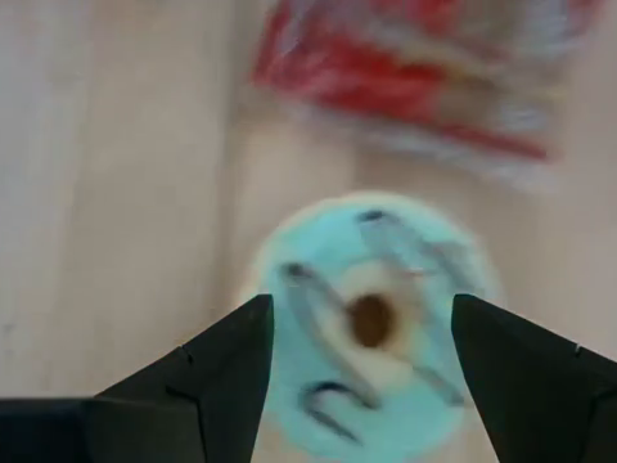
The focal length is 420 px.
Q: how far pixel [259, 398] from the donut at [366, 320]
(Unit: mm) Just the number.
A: 43
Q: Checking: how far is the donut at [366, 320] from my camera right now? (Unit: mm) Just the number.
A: 121
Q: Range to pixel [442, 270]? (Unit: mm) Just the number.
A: 123
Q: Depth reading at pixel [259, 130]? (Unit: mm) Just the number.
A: 148
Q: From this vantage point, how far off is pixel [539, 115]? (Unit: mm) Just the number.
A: 168
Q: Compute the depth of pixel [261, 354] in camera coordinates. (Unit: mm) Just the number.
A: 91
